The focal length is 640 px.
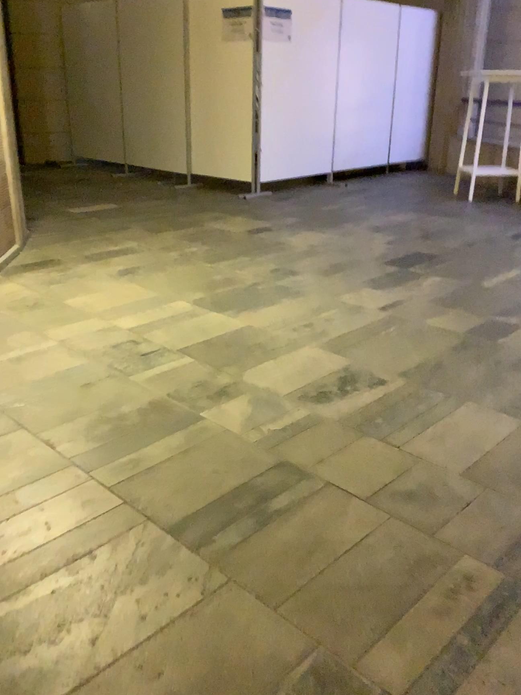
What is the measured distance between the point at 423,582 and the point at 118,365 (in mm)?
1510

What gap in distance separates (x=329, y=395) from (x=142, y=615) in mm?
1187

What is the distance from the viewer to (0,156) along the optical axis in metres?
3.50

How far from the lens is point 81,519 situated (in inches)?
64.9

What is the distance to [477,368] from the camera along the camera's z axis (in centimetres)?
259

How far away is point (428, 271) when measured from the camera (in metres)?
3.97

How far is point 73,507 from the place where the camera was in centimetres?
169

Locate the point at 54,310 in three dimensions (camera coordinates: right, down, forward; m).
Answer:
(-1.02, -0.18, 3.16)

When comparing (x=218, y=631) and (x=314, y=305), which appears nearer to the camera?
(x=218, y=631)

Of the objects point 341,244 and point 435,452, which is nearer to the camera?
point 435,452

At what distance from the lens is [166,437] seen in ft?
6.70

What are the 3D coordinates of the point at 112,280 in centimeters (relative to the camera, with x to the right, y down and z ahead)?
(-85, -38, 366)

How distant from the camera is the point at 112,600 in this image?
4.56ft

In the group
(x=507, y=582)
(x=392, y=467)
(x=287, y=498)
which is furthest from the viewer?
(x=392, y=467)

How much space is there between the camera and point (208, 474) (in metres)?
1.86

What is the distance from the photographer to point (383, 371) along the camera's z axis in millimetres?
2569

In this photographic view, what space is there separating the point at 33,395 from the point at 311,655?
1.44 meters

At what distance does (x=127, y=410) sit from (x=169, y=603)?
0.92m

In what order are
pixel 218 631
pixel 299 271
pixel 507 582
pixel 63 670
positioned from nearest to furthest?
pixel 63 670
pixel 218 631
pixel 507 582
pixel 299 271

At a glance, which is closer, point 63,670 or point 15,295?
point 63,670

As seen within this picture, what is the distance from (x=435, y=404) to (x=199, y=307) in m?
1.40

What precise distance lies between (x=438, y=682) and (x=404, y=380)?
138cm

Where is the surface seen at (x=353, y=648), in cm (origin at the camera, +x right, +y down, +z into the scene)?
(18, 59, 129)
